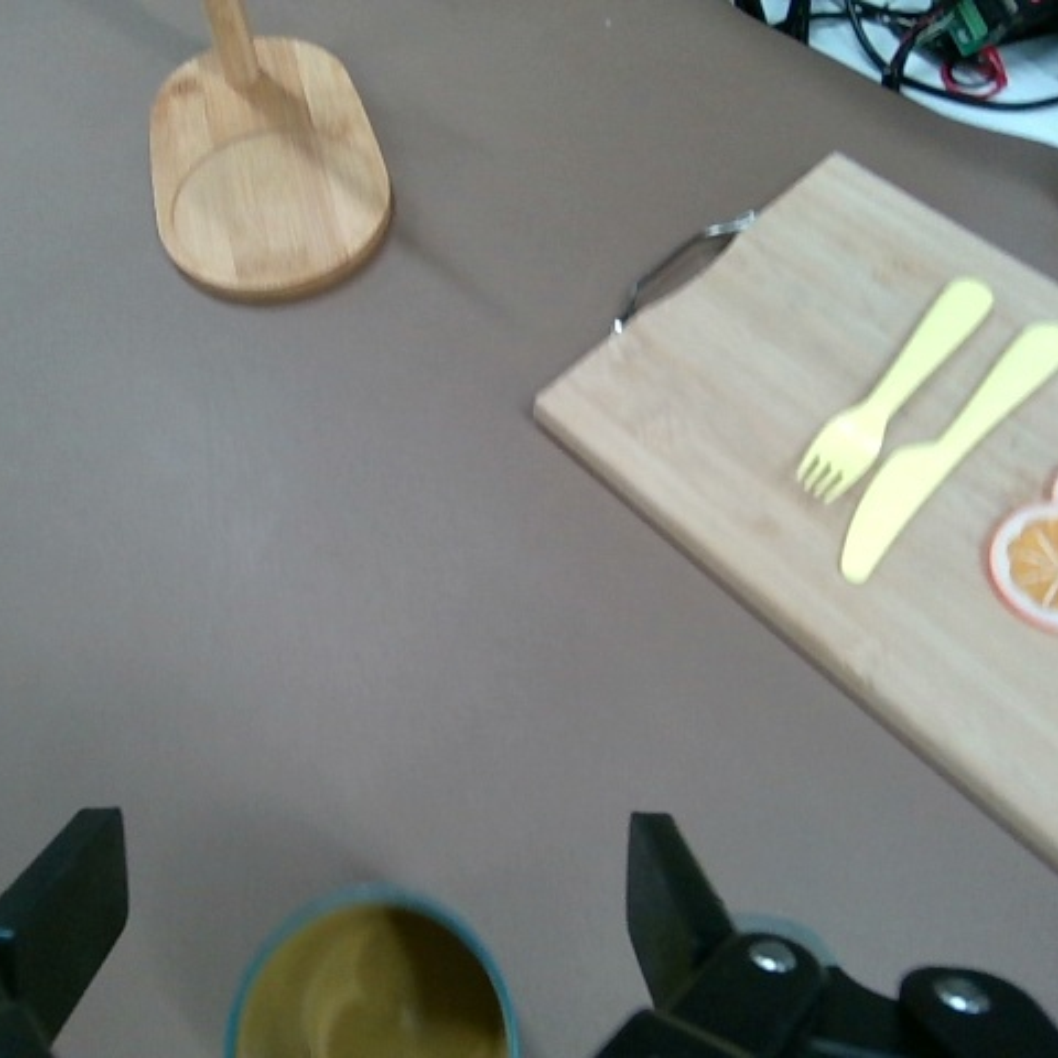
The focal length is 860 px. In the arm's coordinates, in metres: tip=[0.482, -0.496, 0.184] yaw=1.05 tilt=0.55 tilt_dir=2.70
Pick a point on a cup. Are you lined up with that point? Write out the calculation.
Cup: at (371, 975)
Spot straight below the gripper: (422, 901)
Offset right in the picture ≈ -0.019 m
Offset up in the picture ≈ -0.021 m
Picture right, in the arm's axes = (cos(yaw), sin(yaw)) = (cos(1.05), sin(1.05)) = (0.498, 0.867)
Picture up, in the arm's axes = (-sin(yaw), cos(yaw)) = (-0.867, 0.498)
Move = offset right * picture right + offset up * picture up = -0.019 * (0.498, 0.867) + (-0.021) * (-0.867, 0.498) = (0.009, -0.027) m
Goal = tip + move = (0.482, -0.496) + (0.009, -0.027) = (0.491, -0.523) m
Length of the move = sqrt(0.009^2 + (-0.027)^2) = 0.028 m
Lined up (within 0.02 m)? 0.028 >= 0.02, so no
